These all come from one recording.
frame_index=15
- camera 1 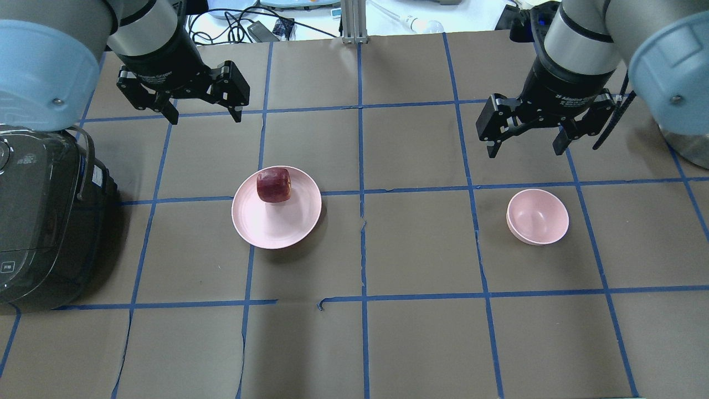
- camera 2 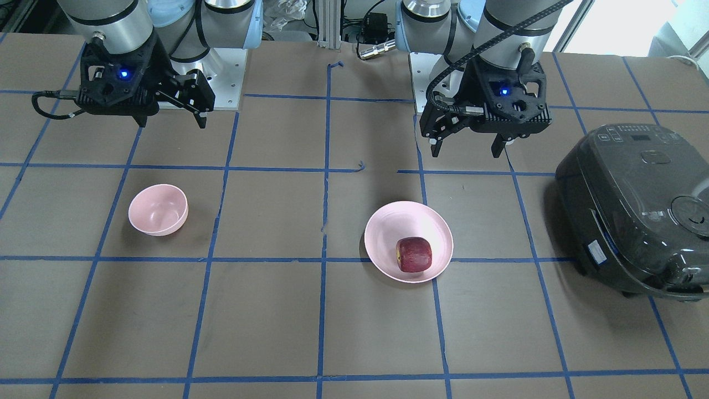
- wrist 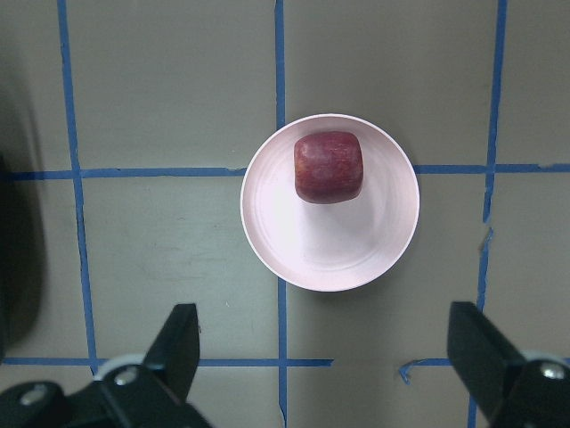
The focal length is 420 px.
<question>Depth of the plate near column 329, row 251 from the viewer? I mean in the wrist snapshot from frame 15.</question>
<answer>48.7 centimetres.</answer>
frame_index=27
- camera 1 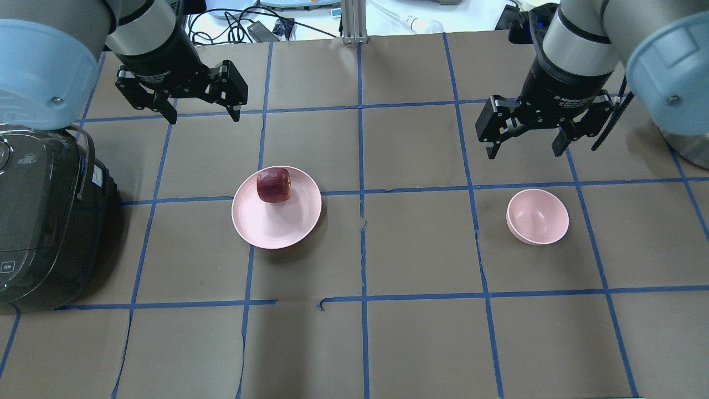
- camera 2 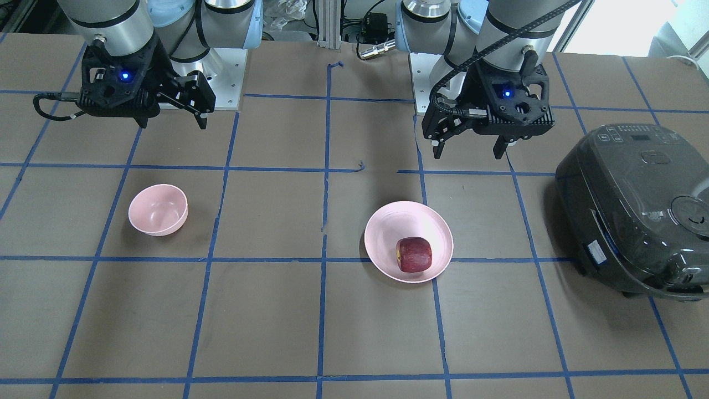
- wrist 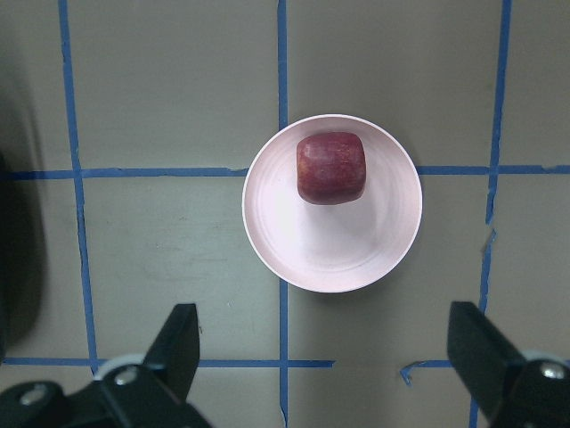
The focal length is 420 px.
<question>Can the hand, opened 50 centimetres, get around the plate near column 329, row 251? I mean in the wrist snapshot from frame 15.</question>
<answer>Yes.</answer>
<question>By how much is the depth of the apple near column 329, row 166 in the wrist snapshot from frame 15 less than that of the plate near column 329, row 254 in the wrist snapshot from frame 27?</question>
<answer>8.9 centimetres.</answer>
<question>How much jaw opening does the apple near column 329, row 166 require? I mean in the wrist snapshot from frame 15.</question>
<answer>6.5 centimetres.</answer>
